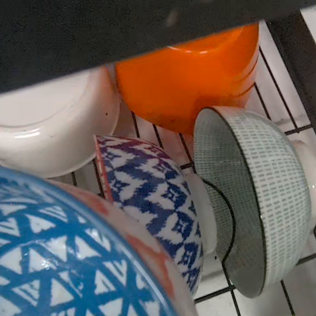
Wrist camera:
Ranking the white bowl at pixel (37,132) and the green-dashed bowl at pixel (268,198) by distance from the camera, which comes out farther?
the white bowl
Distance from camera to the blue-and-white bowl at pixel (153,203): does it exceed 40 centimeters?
no
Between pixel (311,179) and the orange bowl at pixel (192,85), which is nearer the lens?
pixel (311,179)
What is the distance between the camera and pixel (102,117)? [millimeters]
259 millimeters
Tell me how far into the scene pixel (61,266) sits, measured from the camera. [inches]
5.4 inches
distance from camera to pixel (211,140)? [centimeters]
23.4 centimeters
